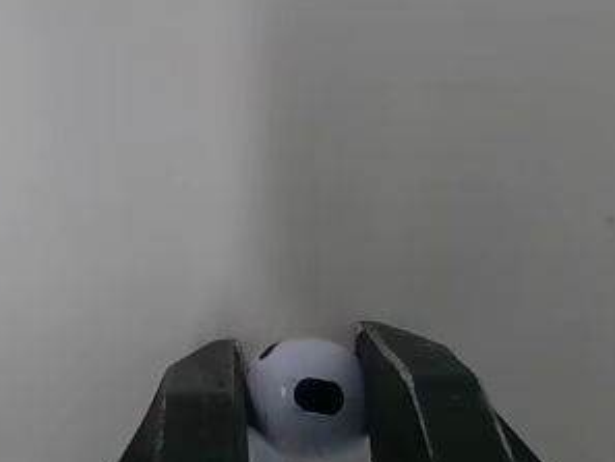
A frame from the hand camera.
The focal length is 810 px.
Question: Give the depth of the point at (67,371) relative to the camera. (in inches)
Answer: It's roughly 4.0 in from the lens.

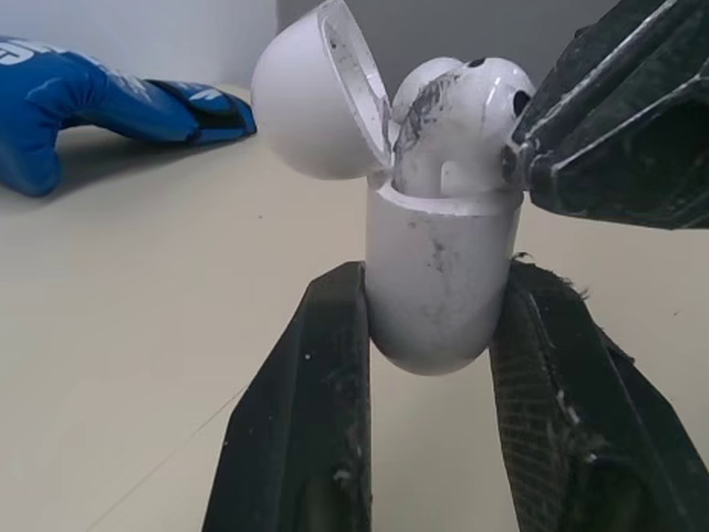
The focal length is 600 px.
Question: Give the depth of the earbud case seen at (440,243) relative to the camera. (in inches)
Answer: It's roughly 2.9 in from the lens.

